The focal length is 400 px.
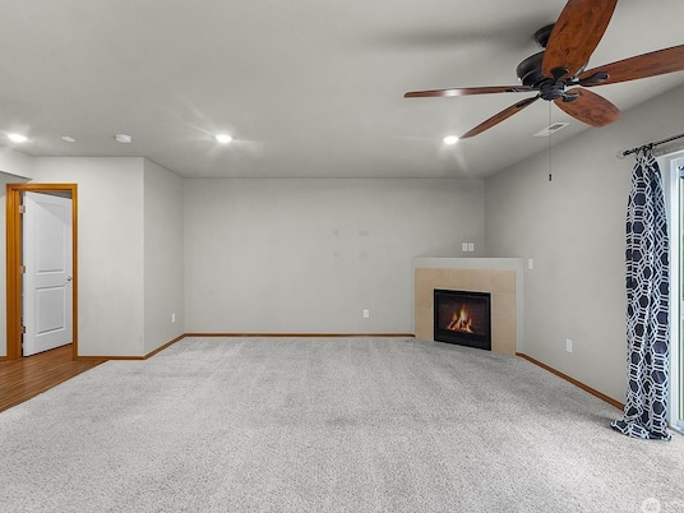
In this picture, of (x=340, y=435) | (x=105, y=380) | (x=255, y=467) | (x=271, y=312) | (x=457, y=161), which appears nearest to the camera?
(x=255, y=467)

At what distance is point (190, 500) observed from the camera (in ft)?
6.50

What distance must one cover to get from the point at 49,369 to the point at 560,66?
5309 mm

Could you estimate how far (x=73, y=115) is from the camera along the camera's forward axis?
3.26 meters

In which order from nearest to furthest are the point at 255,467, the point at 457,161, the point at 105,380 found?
the point at 255,467
the point at 105,380
the point at 457,161

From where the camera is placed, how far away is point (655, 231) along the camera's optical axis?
2.86 meters

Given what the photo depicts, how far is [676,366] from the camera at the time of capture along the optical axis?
298cm

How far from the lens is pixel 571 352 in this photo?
13.2 ft

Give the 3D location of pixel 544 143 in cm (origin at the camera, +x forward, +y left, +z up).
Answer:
(424, -210, 118)

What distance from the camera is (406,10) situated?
1.93 metres

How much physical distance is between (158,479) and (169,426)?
2.29ft

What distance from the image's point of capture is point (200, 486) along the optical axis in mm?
2102

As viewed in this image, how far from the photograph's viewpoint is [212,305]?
235 inches

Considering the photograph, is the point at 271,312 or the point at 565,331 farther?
the point at 271,312

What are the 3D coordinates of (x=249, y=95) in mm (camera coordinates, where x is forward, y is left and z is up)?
(2872, 675, 1171)

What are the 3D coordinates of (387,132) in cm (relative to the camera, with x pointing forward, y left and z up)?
(379, -42, 118)

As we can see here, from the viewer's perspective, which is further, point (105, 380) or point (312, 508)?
point (105, 380)

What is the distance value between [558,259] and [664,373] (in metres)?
1.64

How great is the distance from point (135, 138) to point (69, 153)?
1241 millimetres

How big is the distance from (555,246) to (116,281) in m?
4.99

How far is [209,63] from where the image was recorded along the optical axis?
2.38 m

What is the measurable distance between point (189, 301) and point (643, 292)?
540cm

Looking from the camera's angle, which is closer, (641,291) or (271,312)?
(641,291)
